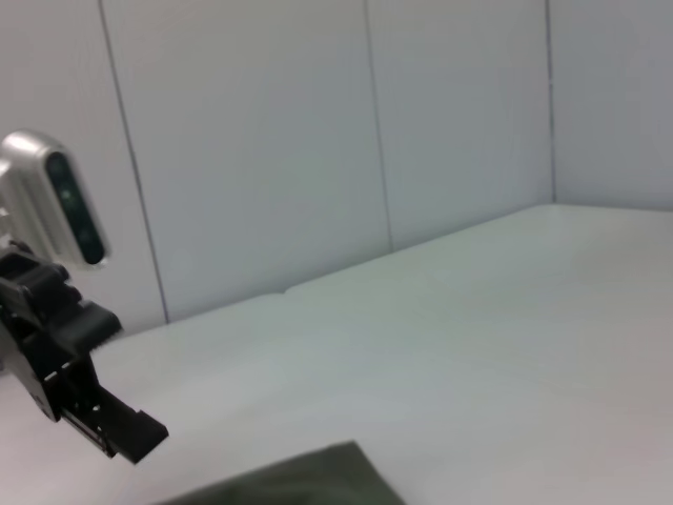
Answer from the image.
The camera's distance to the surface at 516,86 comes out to 1152mm.
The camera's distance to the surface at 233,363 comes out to 687mm.
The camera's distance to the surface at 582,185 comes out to 1177mm.
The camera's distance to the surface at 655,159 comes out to 1042mm.
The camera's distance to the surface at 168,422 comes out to 577mm.
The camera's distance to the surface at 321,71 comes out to 946mm.
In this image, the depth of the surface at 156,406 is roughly 615mm.
